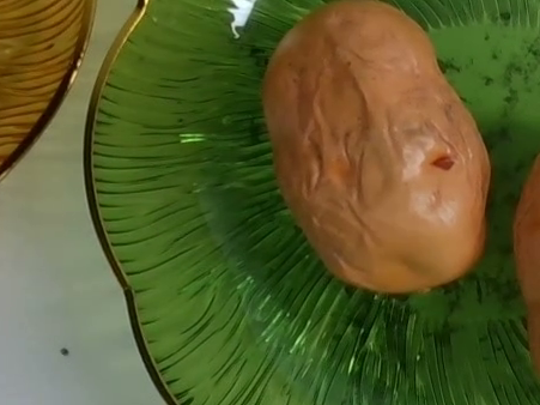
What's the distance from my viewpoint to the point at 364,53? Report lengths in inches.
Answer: 12.7
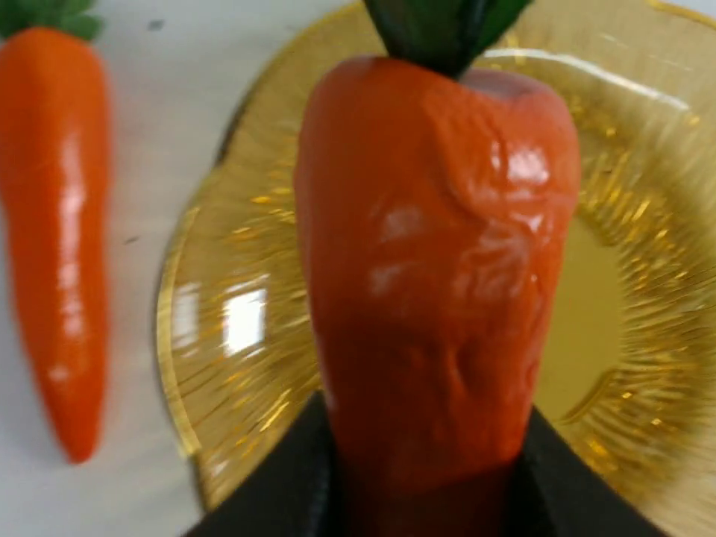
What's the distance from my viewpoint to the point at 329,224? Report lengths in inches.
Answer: 3.0
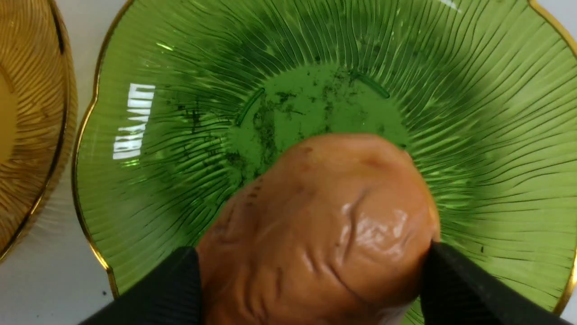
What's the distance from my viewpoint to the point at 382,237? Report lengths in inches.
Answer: 3.9
